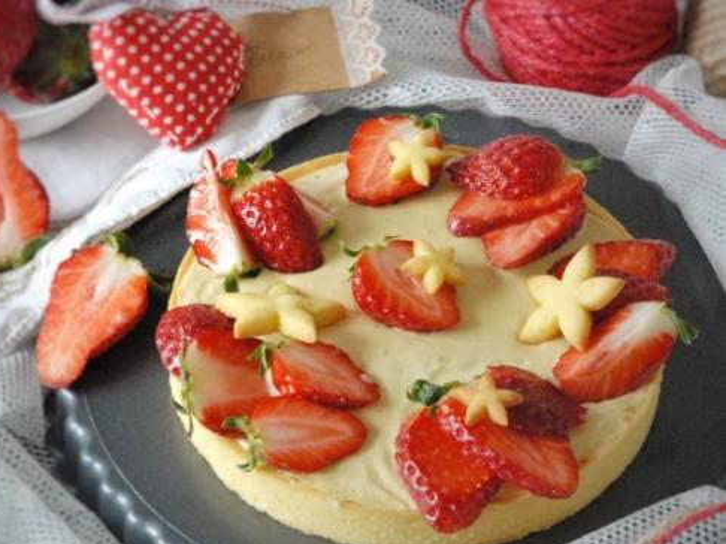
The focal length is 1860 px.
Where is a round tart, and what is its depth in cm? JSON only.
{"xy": [407, 360], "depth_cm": 65.5}
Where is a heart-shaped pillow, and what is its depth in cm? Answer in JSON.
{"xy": [171, 70], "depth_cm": 77.4}
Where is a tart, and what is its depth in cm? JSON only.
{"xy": [401, 350], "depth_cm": 65.9}
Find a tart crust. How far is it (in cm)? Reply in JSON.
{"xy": [402, 516], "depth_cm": 62.1}
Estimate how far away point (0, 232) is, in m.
0.795
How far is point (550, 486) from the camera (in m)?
0.611
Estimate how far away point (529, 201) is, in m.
0.684
